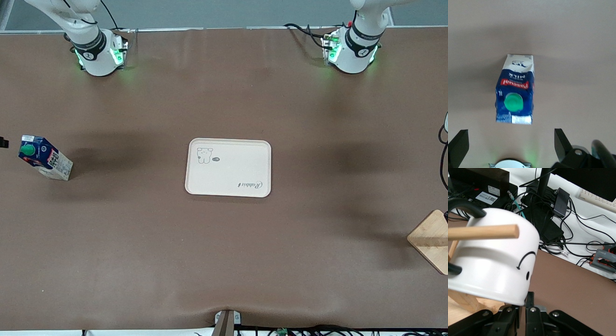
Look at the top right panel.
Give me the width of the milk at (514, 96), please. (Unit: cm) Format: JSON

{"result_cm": 7.0}

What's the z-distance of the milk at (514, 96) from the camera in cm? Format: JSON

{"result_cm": 25.9}

